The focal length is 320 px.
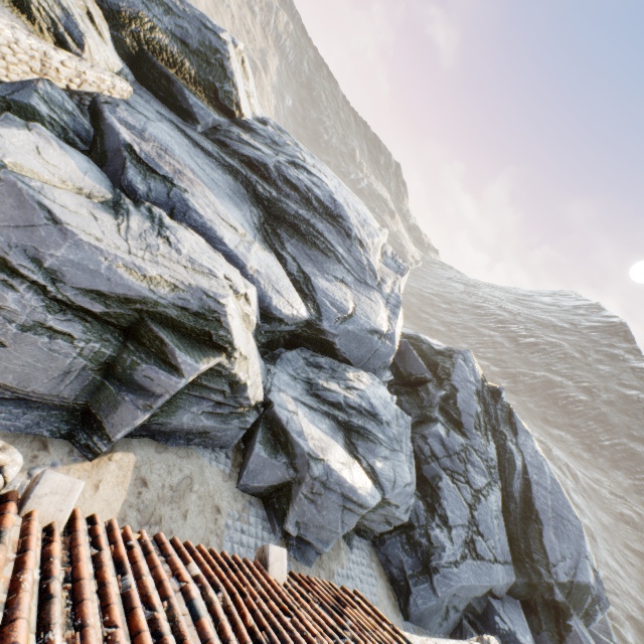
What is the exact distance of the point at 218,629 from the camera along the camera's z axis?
267cm

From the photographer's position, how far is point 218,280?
24.6 feet

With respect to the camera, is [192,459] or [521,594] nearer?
[192,459]

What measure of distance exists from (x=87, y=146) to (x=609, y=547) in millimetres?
63201

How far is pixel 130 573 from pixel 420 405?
1597cm

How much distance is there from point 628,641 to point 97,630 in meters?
44.1

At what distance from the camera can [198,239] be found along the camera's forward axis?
859 centimetres

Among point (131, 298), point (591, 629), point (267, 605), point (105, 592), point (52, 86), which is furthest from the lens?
point (591, 629)

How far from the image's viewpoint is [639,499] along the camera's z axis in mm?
57094

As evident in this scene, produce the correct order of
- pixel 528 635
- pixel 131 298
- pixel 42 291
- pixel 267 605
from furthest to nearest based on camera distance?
pixel 528 635
pixel 131 298
pixel 42 291
pixel 267 605

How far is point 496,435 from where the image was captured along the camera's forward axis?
16.9 metres

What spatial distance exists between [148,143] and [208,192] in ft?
7.08

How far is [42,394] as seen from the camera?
5.55m

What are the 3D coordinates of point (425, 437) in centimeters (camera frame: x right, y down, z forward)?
(467, 522, 1459)

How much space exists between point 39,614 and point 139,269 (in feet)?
16.4

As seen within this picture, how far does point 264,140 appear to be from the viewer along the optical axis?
17000mm

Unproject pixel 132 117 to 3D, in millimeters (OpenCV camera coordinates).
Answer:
(-6286, -6787, 10672)

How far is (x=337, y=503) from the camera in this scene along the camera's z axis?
29.7ft

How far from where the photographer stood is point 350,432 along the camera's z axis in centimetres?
1125

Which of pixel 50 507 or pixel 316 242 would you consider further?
pixel 316 242

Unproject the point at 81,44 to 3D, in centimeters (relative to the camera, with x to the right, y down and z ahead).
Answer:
(-705, -810, 941)

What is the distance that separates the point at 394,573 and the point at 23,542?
13.1m
